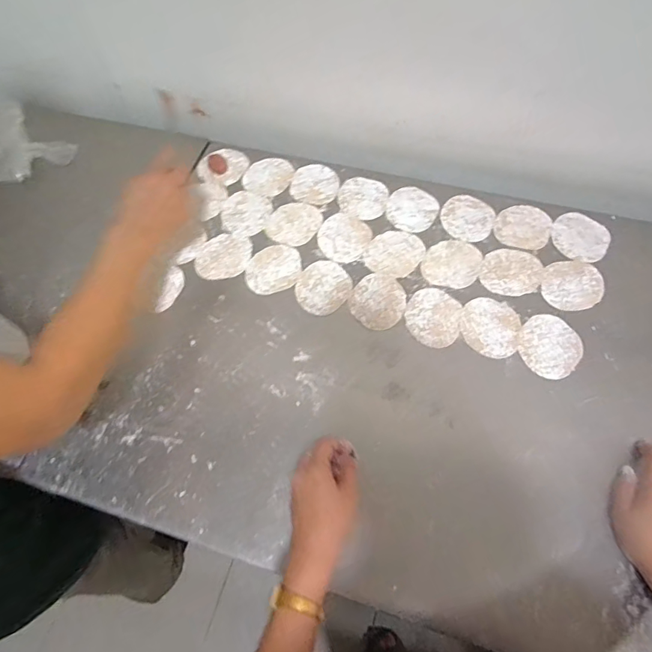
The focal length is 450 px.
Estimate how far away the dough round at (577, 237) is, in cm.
68.4
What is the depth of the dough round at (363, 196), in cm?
74.9
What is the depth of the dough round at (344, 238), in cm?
70.8
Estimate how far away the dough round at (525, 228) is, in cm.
70.1
